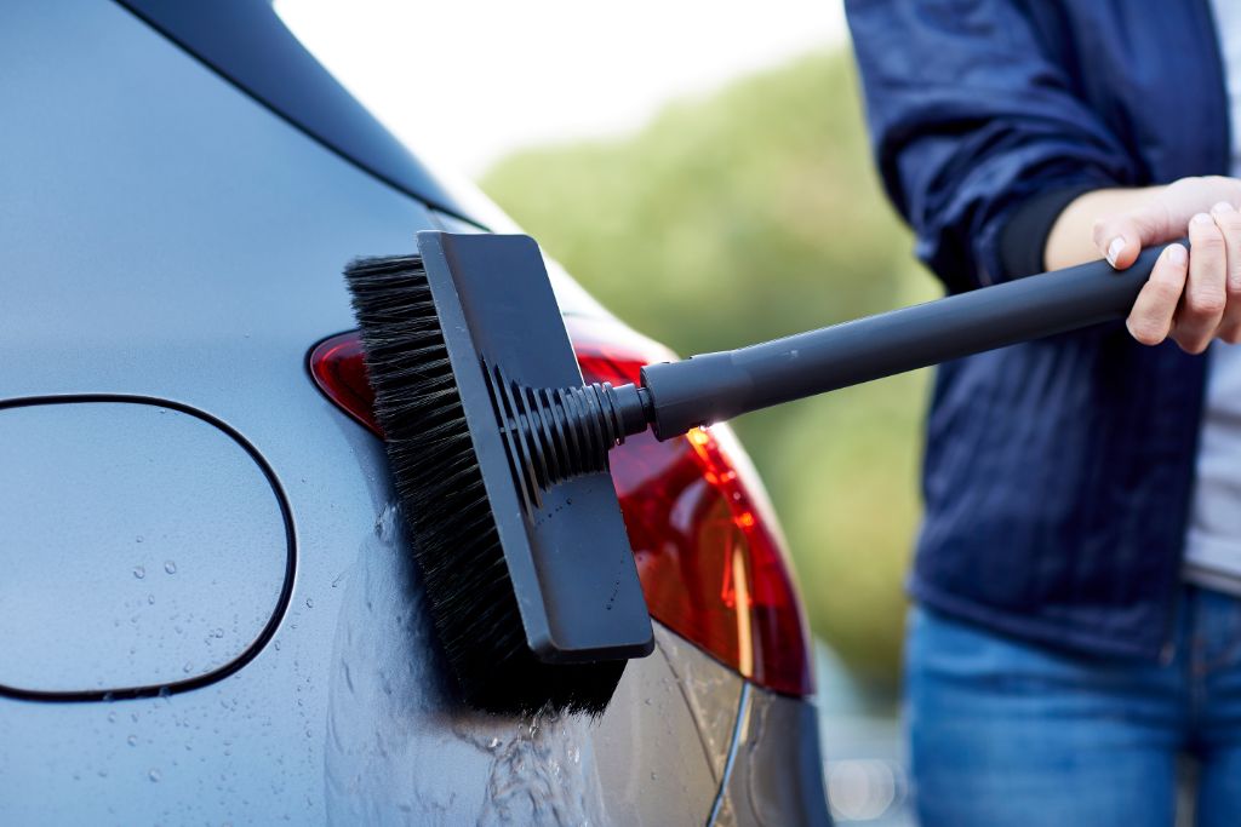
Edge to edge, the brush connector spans 4.8 cm.
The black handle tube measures 3.2 cm across.
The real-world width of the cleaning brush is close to 22.6 cm.
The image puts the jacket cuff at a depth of 124.9 cm.
